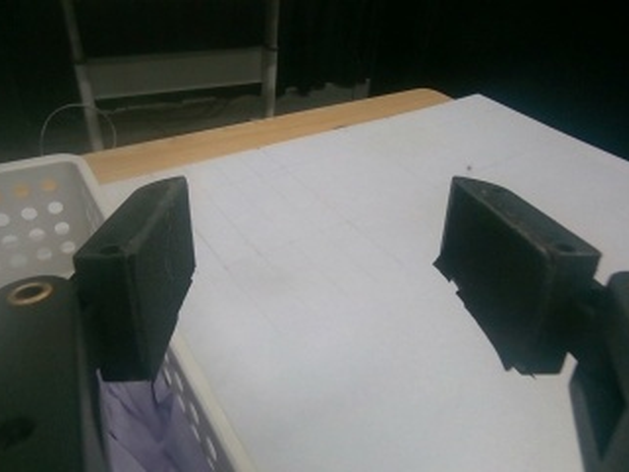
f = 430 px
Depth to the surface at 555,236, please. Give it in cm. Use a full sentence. From the viewpoint of this photo, the surface at 555,236 is 8.1 centimeters away.
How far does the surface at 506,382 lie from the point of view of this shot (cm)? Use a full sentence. The surface at 506,382 sits 26.4 centimeters from the camera.
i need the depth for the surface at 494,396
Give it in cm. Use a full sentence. The surface at 494,396 has a depth from the camera of 25.5 centimeters.
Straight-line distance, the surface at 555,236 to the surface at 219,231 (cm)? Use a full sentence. The Euclidean distance from the surface at 555,236 to the surface at 219,231 measures 29.1 centimeters.
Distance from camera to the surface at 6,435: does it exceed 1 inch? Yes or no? Yes.
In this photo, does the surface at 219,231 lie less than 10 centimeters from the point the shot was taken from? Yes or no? No.
